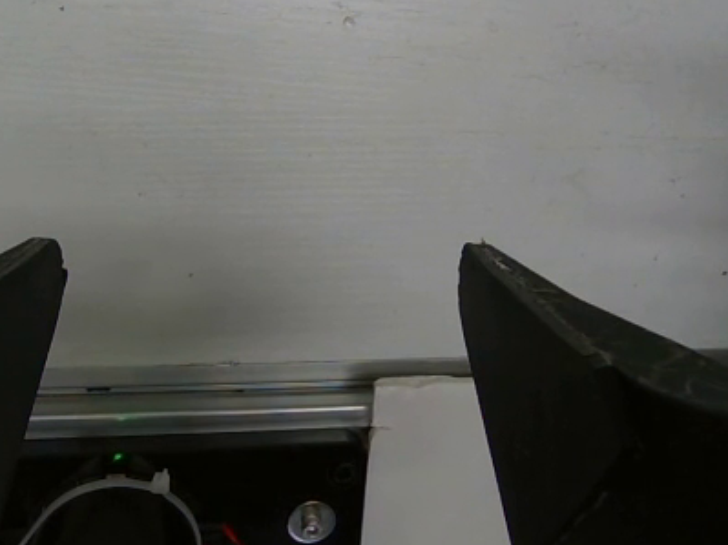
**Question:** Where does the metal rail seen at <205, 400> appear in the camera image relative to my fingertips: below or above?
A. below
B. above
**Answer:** A

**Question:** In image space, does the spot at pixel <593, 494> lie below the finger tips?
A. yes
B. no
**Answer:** A

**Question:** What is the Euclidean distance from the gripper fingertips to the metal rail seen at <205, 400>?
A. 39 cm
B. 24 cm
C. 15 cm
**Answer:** C

